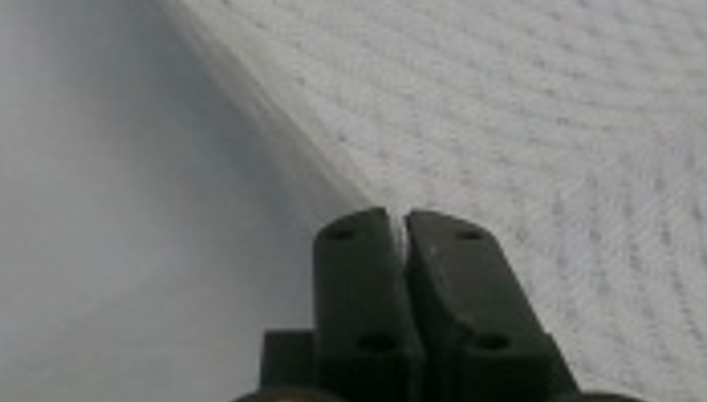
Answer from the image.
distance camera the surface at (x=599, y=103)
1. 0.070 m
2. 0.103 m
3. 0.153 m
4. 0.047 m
3.
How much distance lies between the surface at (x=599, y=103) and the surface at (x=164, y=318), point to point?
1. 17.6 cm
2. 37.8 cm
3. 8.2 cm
3.
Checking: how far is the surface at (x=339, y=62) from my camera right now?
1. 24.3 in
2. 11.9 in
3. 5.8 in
3.
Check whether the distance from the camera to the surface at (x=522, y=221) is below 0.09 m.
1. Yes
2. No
2.
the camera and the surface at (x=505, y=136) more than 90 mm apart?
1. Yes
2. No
1.
